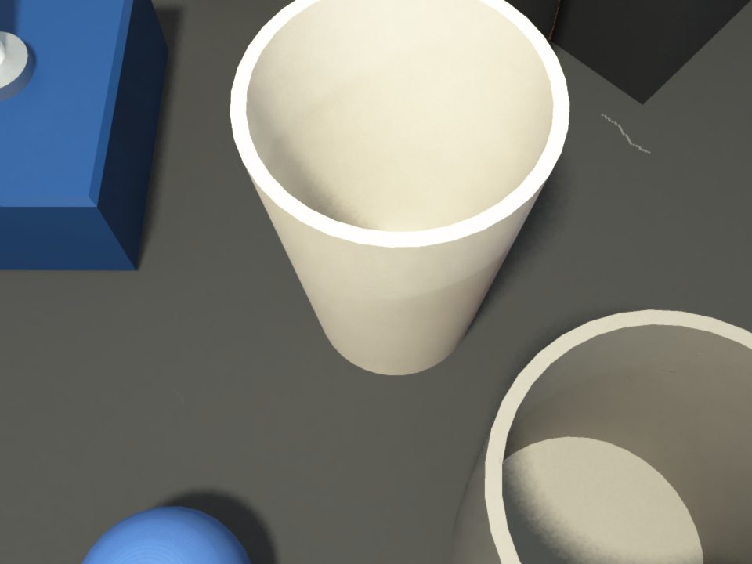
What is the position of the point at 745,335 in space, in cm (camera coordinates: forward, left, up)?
(15.9, -7.0, -1.0)

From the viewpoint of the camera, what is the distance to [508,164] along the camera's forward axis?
0.198m

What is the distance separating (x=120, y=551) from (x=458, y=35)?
137 mm

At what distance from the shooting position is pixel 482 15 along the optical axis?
0.587ft

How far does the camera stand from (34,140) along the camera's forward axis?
0.232 metres

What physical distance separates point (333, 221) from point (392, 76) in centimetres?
6.3

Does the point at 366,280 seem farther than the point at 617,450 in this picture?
No

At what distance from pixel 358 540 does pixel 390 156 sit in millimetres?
104

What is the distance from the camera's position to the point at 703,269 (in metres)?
0.260

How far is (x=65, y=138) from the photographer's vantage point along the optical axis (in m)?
0.232

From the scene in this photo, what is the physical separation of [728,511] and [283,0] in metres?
0.225

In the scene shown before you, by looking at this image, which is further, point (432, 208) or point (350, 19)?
point (432, 208)

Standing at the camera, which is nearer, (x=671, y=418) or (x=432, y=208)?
(x=671, y=418)

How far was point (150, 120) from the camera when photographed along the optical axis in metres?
0.275

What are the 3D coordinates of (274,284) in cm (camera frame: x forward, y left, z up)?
(26.0, 3.1, -0.1)

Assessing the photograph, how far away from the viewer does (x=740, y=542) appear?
19.7 cm

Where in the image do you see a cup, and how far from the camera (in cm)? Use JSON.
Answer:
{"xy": [398, 160], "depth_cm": 22.9}

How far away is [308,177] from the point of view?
21.4cm
